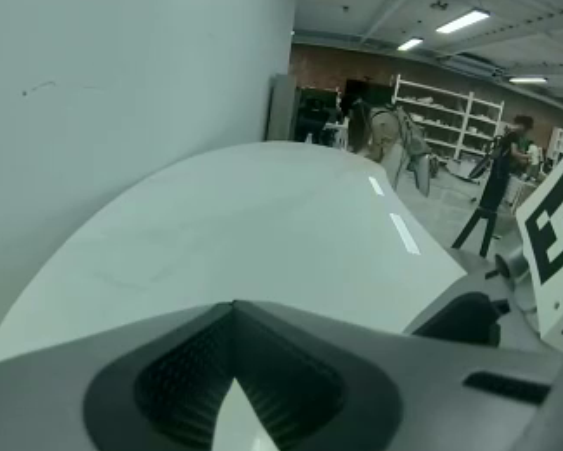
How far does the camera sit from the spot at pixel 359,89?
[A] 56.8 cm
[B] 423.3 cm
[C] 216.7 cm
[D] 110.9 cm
[B] 423.3 cm
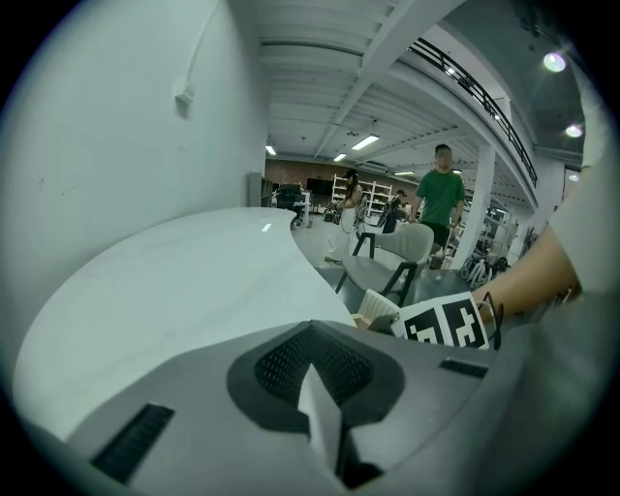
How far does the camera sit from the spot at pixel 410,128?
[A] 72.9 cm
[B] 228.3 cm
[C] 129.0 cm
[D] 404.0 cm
[B] 228.3 cm
